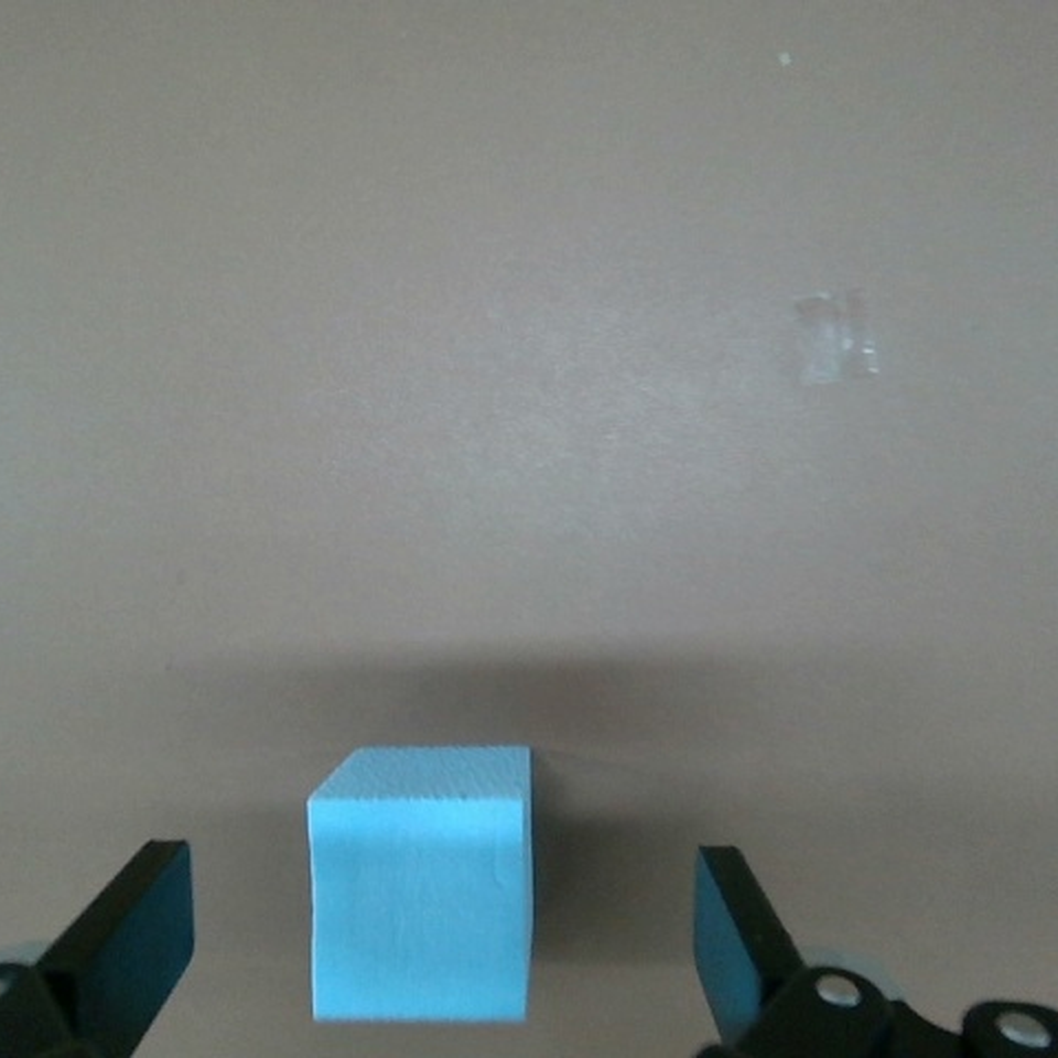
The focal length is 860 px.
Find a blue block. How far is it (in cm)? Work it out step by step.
Location: (417, 827)
Opposite edges: (314, 883), (530, 883)
Span in the image = 530 − 314 = 216 px
Real span ≈ 5.2 cm
Distance from the camera = focal length × real span ÷ span in the image = 860 × 5.2 ÷ 216 = 20.7 cm
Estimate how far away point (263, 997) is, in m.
0.285
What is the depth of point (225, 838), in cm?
28.5
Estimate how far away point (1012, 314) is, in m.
0.262
